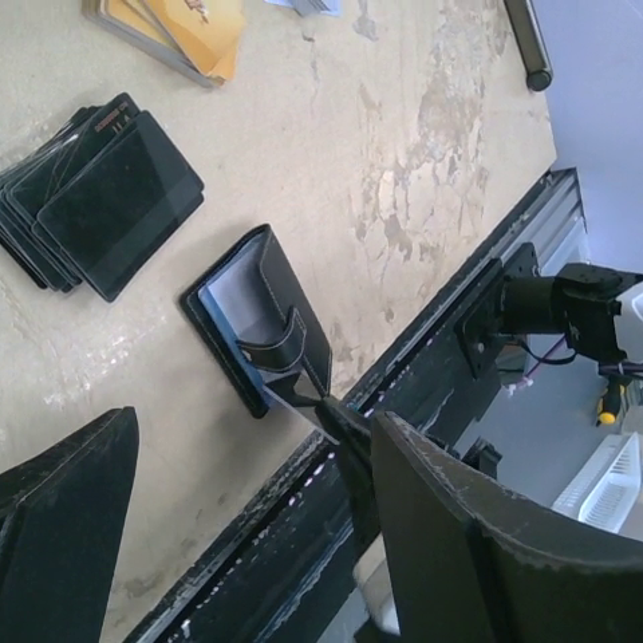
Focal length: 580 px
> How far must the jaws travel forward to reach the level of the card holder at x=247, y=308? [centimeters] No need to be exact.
17 centimeters
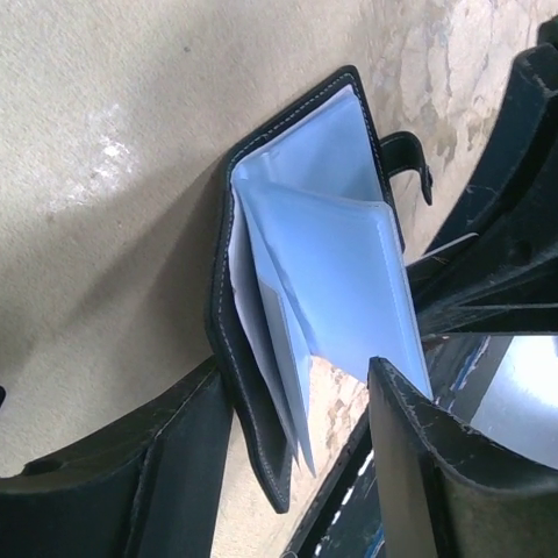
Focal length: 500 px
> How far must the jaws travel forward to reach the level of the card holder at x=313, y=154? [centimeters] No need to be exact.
9 centimeters
